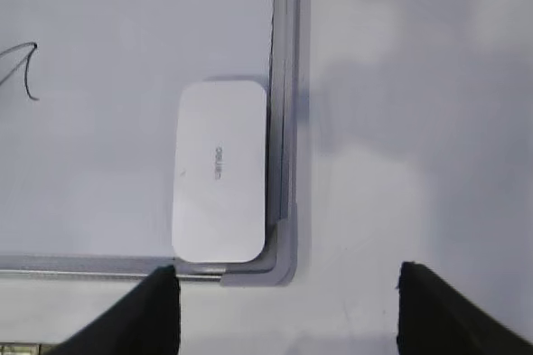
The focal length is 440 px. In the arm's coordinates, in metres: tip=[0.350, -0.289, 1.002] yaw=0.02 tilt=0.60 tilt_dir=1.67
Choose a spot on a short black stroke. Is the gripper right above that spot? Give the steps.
Short black stroke: pixel (29, 47)
Spot straight below the gripper: (297, 283)
Offset right in the image: about -0.218 m
Offset up in the image: about 0.192 m
Image right, in the arm's axes = (cos(yaw), sin(yaw)) = (cos(0.02), sin(0.02)) = (1.000, 0.020)
Image up, in the arm's axes = (-sin(yaw), cos(yaw)) = (-0.020, 1.000)
Move = offset right * image right + offset up * image up = -0.218 * (1.000, 0.020) + 0.192 * (-0.020, 1.000) = (-0.222, 0.188) m
Target = tip + move = (0.350, -0.289) + (-0.222, 0.188) = (0.128, -0.101) m
Distance to move = sqrt((-0.222)^2 + 0.188^2) = 0.291 m
Lined up (within 0.02 m)? 0.291 >= 0.02, so no
